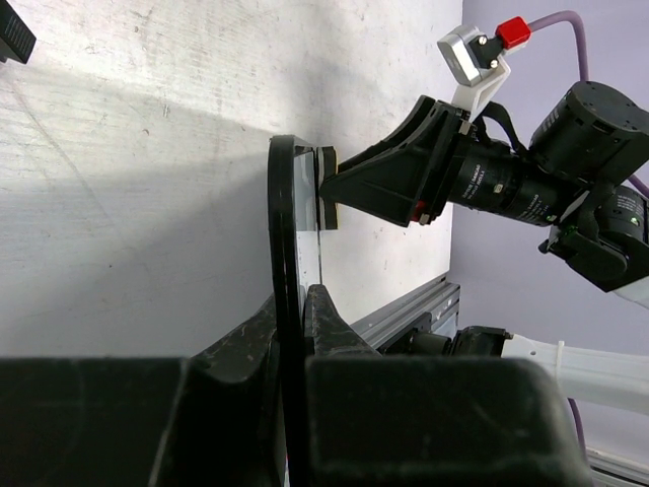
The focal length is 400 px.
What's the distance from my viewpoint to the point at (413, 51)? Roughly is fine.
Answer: About 0.55 m
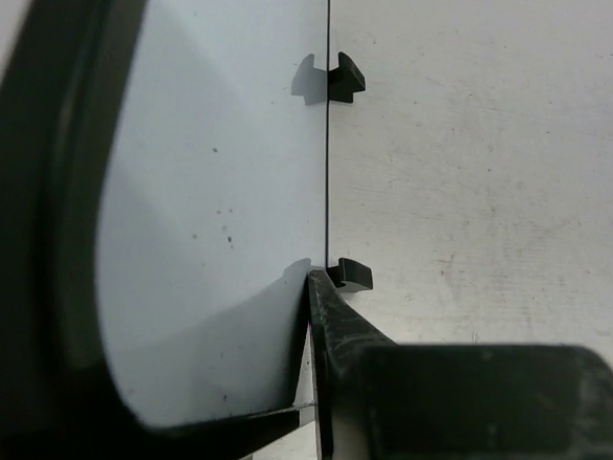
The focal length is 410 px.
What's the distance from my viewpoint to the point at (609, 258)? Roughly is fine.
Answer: About 0.31 m
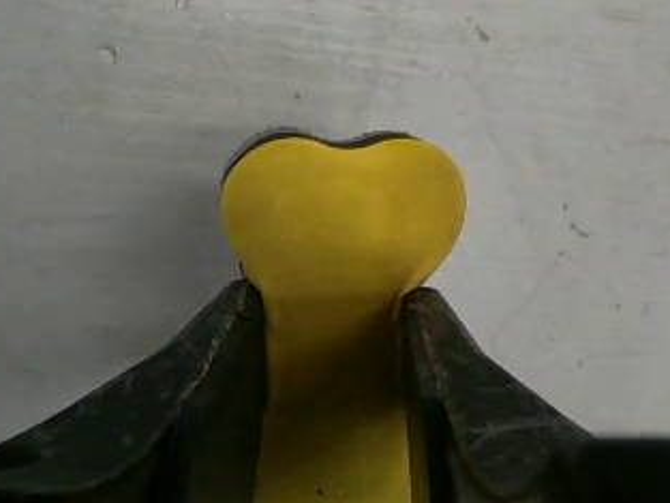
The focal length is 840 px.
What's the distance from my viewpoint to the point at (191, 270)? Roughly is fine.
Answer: About 0.18 m
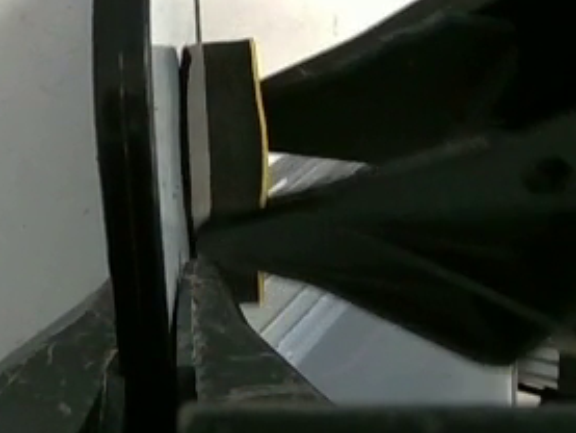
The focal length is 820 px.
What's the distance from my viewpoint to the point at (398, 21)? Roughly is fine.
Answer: About 0.18 m
